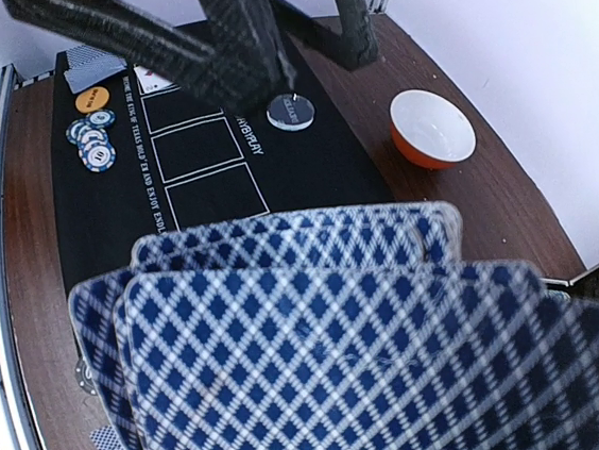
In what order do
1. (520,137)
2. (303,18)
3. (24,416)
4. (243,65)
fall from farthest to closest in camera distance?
(520,137)
(24,416)
(303,18)
(243,65)

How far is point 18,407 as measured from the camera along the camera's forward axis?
0.24 meters

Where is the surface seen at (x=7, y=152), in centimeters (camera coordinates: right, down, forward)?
(-38.6, -9.4, 36.2)

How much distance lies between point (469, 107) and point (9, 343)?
0.70 m

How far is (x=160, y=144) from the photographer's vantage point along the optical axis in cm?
39.6

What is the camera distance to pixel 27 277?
0.989ft

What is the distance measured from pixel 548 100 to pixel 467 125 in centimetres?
15.3

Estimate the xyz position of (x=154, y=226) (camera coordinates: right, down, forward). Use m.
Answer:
(-0.148, 0.001, 0.348)

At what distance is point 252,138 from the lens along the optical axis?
0.42 meters

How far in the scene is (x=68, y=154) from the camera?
36.8cm

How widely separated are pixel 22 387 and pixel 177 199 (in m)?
0.26

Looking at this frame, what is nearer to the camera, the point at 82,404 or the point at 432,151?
the point at 82,404

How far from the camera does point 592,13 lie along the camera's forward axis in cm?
30.2

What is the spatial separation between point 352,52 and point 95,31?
0.10 m

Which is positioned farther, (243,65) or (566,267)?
(566,267)

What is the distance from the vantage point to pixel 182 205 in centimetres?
36.3

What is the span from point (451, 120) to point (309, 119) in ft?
0.62

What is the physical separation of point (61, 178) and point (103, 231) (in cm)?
9.7

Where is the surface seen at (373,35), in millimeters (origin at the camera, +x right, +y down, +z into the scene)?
(30, -79, 134)

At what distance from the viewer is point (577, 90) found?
14.49 inches

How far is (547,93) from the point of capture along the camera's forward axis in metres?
0.41

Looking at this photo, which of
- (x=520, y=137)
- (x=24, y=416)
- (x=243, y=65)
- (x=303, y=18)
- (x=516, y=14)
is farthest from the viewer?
(x=520, y=137)
